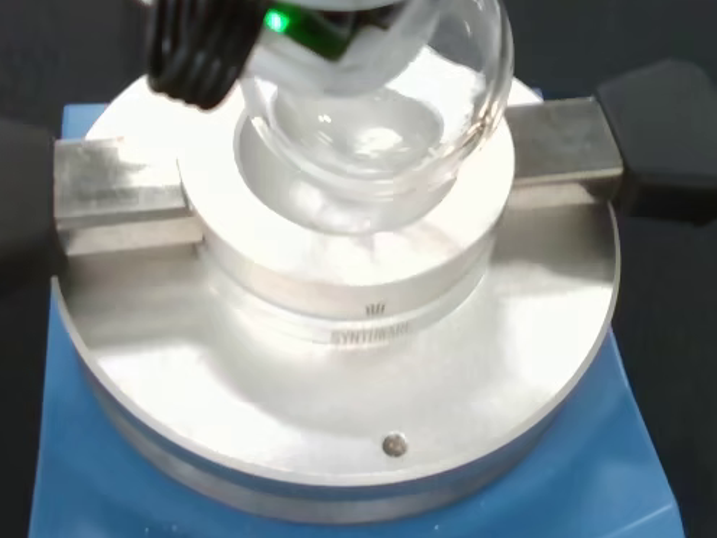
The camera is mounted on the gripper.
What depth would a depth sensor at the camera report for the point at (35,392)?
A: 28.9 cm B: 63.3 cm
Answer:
A
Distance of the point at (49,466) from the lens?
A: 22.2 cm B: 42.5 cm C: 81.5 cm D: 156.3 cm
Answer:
A
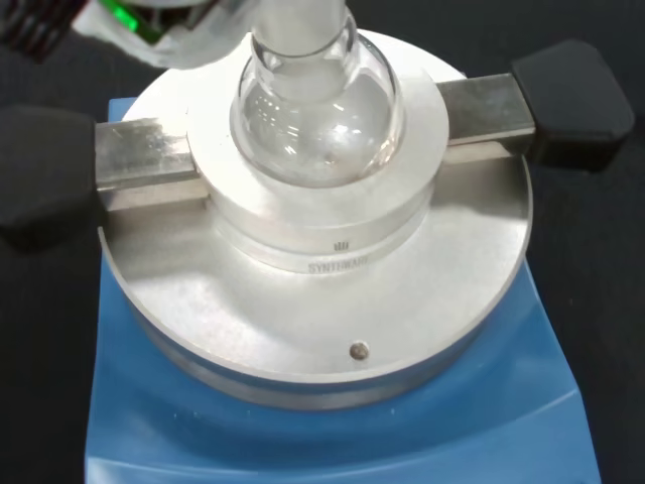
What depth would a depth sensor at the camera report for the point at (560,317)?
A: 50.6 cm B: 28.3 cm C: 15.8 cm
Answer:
B
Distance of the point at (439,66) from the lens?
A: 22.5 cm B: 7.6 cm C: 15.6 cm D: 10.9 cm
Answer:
A
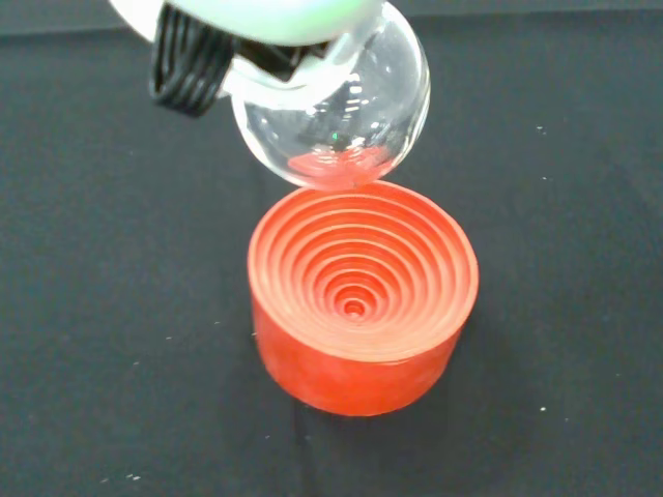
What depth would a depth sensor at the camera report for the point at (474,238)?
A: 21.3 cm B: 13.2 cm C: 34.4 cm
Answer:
C
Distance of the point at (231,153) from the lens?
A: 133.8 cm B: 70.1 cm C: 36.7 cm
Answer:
C
